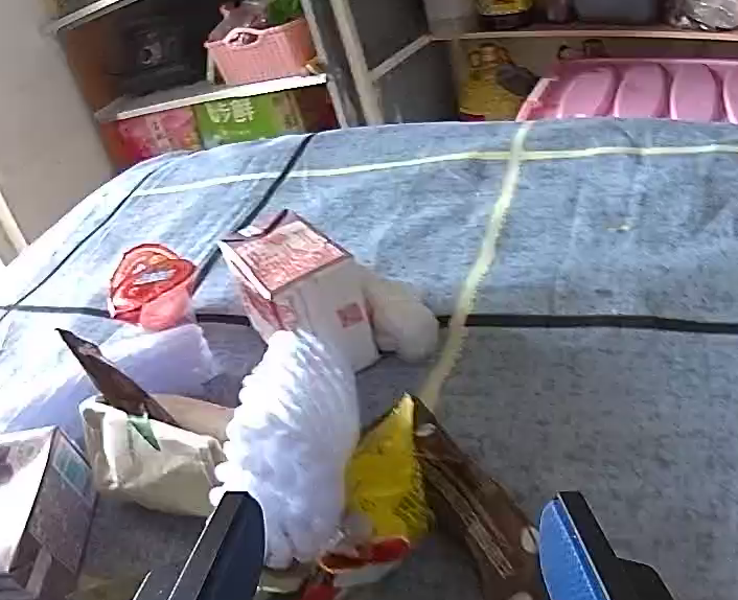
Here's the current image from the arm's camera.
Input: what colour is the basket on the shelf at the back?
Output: the basket is pink.
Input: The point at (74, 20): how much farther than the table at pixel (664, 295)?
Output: 96.9 centimetres.
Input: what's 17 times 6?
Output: 17 times 6 is 102.
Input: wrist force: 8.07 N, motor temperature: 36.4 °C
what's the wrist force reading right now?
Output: the wrist force is 8.07 N.
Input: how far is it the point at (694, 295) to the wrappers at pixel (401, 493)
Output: 15.6 centimetres.
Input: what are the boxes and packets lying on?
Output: a blue-grey cloth with crossing stripes
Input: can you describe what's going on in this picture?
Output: a gripper is reaching over a cloth-covered surface scattered with packets, boxes and a white foam net. behind it there are shelves holding a basket, some boxes and other household stuff.
